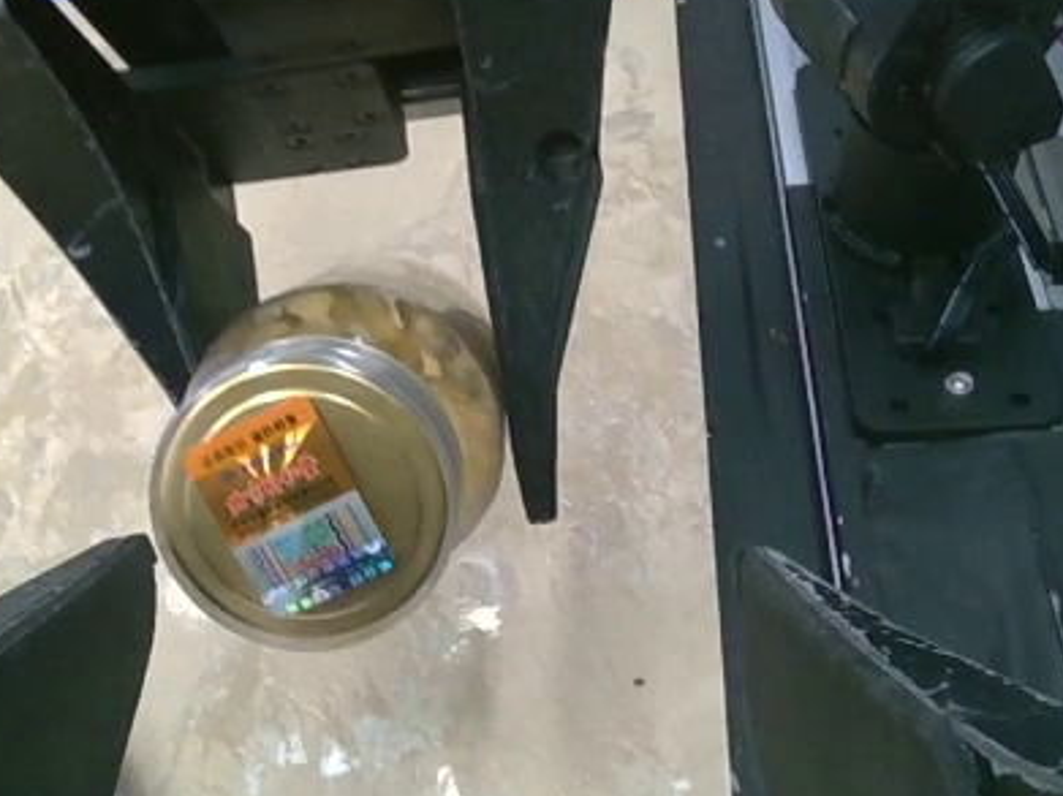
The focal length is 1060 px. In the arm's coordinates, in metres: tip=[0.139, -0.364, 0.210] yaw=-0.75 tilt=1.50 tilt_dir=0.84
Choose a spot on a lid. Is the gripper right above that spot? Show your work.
Lid: pixel (303, 487)
Where the gripper would land: (440, 577)
Error right in the picture ~ -0.011 m
Error up in the picture ~ 0.002 m
Picture right, in the arm's axes = (cos(yaw), sin(yaw)) = (cos(-0.75), sin(-0.75)) = (0.732, -0.682)
Picture up, in the arm's axes = (-sin(yaw), cos(yaw)) = (0.682, 0.732)
Move = error right * picture right + error up * picture up = -0.011 * (0.732, -0.682) + 0.002 * (0.682, 0.732) = (-0.007, 0.009) m
New position = tip + move = (0.139, -0.364) + (-0.007, 0.009) = (0.132, -0.355) m
Distance to move = sqrt((-0.007)**2 + 0.009**2) = 0.011 m
Lined up (within 0.02 m)? 0.011 < 0.02, so yes
